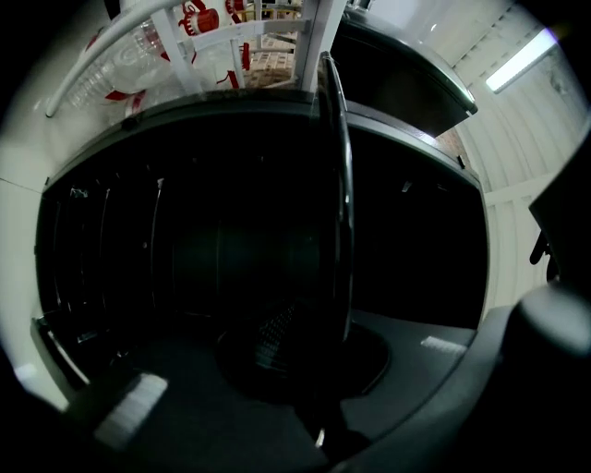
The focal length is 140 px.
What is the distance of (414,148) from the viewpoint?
3.87 inches

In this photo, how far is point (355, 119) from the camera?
9.2 cm

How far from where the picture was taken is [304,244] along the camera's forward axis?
385 millimetres

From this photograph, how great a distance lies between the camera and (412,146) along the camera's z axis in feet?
0.320

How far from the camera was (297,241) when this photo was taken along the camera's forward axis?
15.09 inches

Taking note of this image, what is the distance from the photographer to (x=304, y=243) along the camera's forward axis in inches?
15.15

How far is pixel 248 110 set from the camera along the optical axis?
0.269 ft

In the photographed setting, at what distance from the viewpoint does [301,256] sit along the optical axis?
383 mm

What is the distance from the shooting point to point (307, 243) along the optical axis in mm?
386

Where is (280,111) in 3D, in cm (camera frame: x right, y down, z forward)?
(-1.3, -9.1, 8.4)
